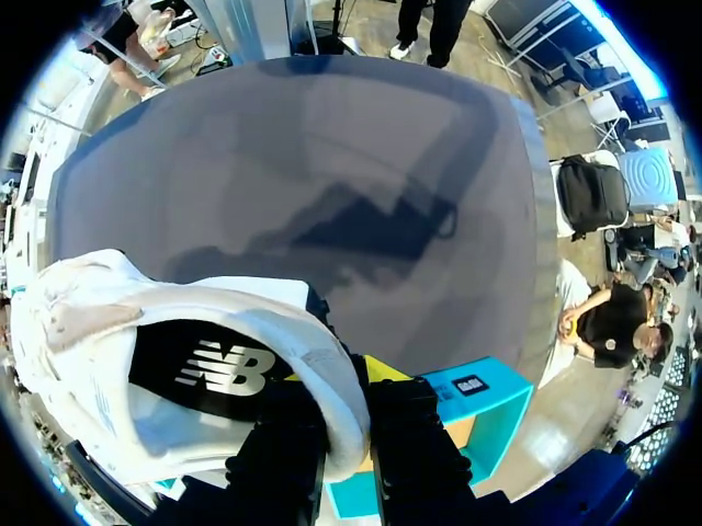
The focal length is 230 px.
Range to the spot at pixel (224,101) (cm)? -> Looks like 30.6 cm.
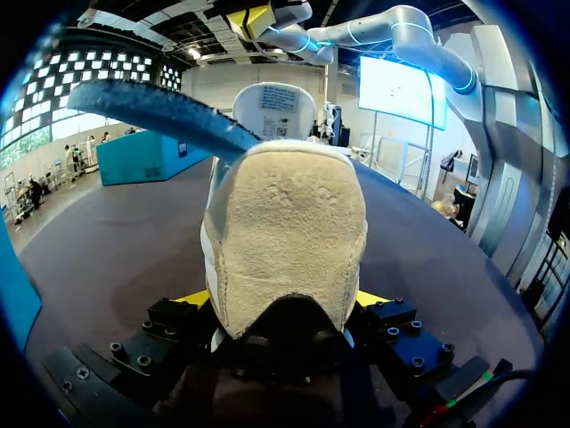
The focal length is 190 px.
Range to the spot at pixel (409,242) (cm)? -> Looks like 21.7 cm.
